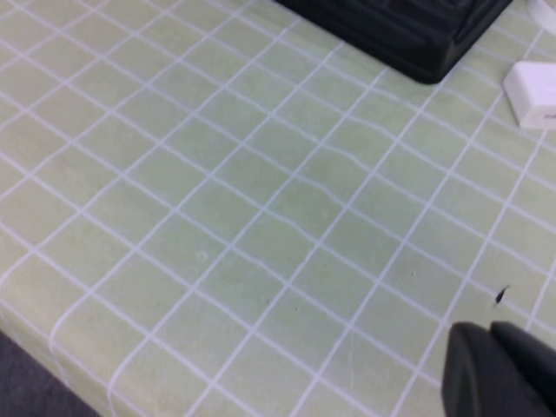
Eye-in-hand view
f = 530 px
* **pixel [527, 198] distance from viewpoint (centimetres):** 42
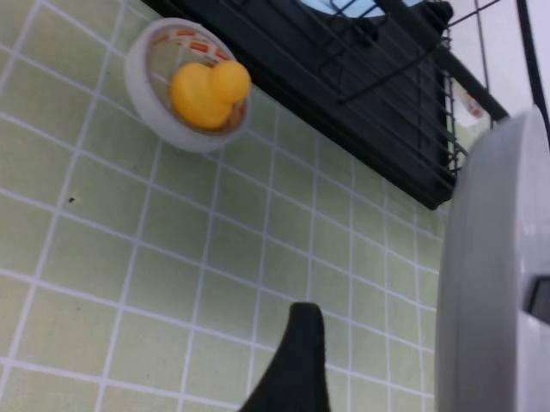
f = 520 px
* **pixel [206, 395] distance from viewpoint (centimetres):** 32
